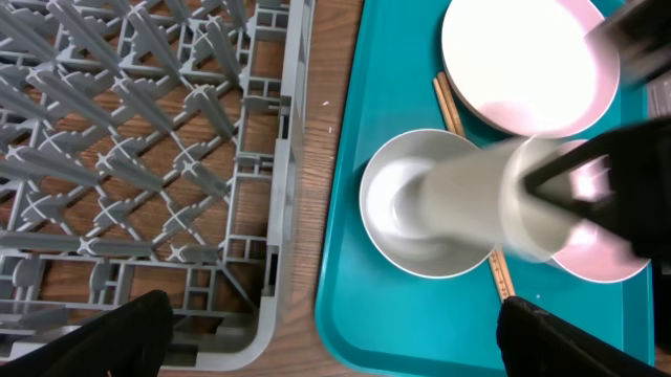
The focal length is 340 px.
point (209, 134) camera distance: 308 millimeters
distance from camera to point (26, 203): 272 millimeters
measured depth of point (296, 311): 290 millimeters
point (308, 256) camera depth: 300 millimeters
camera range to point (314, 191): 311 millimeters
point (206, 140) depth from viewpoint: 307 millimeters
point-to-point distance point (308, 256)–point (314, 191): 58 millimeters
